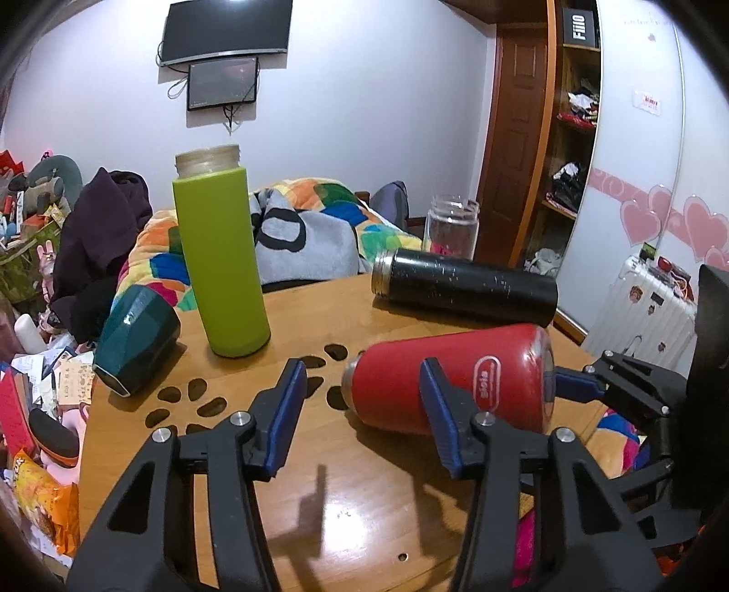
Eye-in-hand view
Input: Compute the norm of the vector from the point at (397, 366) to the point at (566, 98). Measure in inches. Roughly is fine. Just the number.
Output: 69
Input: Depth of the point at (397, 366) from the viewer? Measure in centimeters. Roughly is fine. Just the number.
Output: 14
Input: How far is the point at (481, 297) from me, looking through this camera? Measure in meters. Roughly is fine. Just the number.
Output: 0.27
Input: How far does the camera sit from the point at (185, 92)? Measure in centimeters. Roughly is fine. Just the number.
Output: 100
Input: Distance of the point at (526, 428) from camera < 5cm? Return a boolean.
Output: false
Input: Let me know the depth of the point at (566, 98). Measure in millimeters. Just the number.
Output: 943
